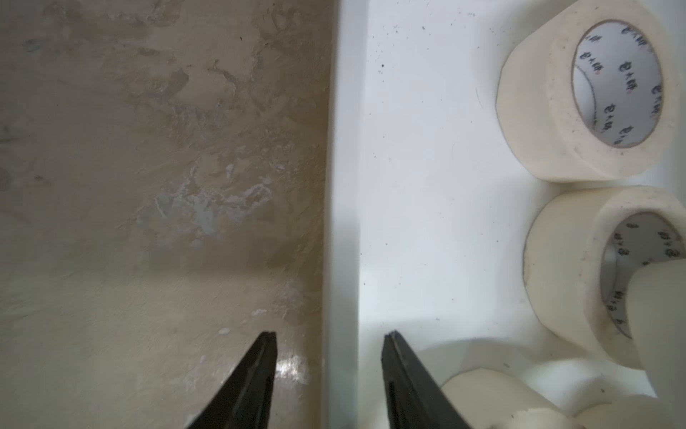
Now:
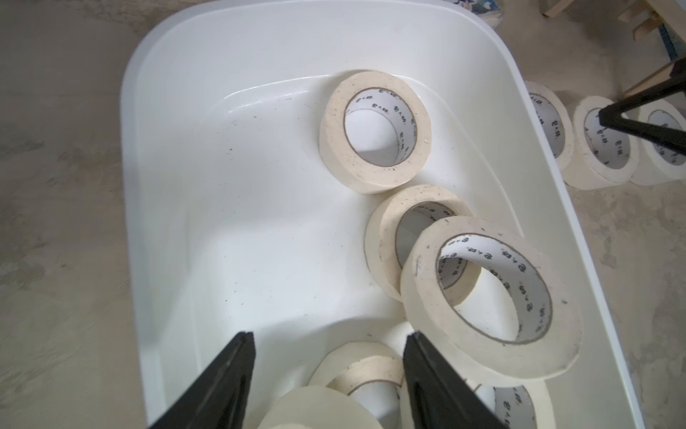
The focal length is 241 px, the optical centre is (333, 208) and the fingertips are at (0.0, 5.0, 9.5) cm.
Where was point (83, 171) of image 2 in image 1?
[79, 39]
